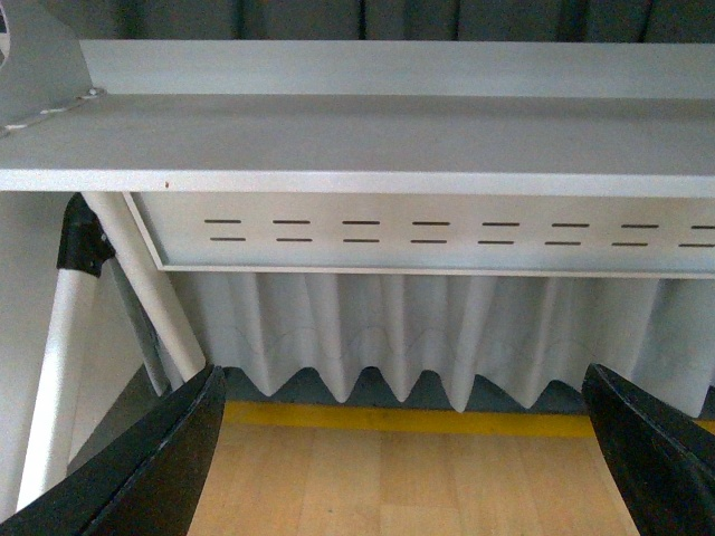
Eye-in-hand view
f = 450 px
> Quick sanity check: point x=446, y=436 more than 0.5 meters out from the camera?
Yes.
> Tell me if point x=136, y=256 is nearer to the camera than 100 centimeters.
Yes.
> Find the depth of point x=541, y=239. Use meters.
0.532 meters.
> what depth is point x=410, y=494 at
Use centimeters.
68.1 centimeters.
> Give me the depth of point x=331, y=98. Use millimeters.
526 millimeters.
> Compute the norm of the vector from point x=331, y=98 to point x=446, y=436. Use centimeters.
58.1 centimeters.
